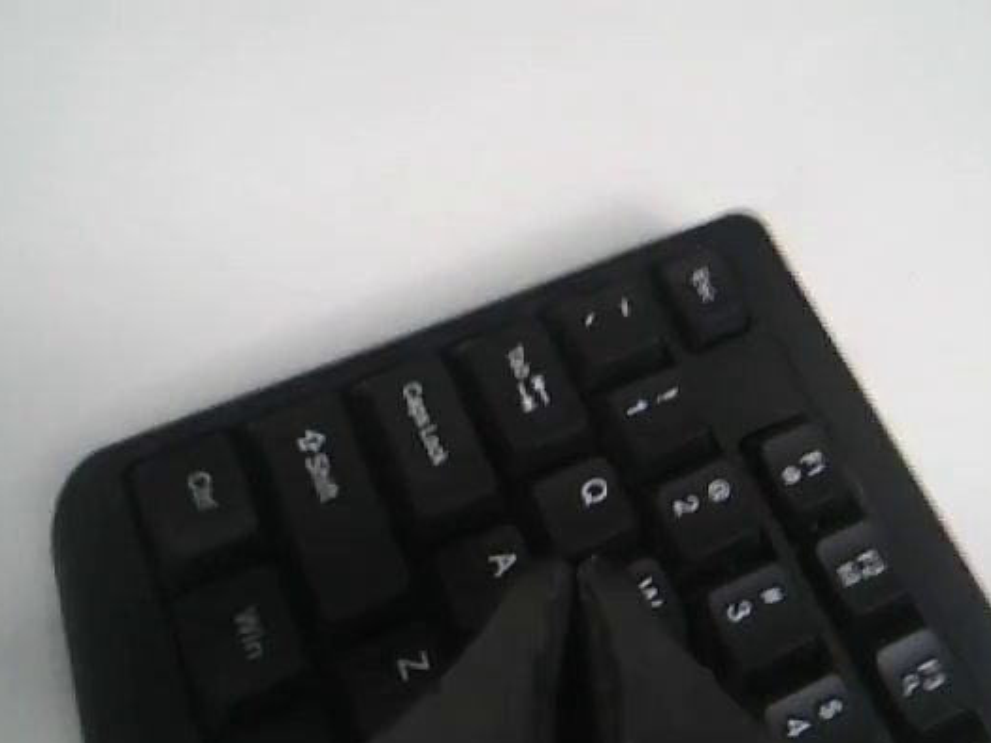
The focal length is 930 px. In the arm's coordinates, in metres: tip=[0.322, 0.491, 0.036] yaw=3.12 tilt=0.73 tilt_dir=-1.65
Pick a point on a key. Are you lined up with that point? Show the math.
Key: at (502, 562)
Going straight down, the gripper lands at: (547, 701)
Gap right in the picture ≈ -0.008 m
Gap up in the picture ≈ 0.020 m
Picture right, in the arm's axes = (cos(yaw), sin(yaw)) = (cos(3.12), sin(3.12)) = (-1.000, 0.022)
Picture up, in the arm's axes = (-sin(yaw), cos(yaw)) = (-0.022, -1.000)
Move = gap right × picture right + gap up × picture up = -0.008 × (-1.000, 0.022) + 0.020 × (-0.022, -1.000) = (0.008, -0.020) m
New position = tip + move = (0.322, 0.491) + (0.008, -0.020) = (0.330, 0.471) m
Length of the move = √(0.008² + (-0.020)²) = 0.022 m
Lined up (within 0.02 m)? 0.022 ≥ 0.02, so no
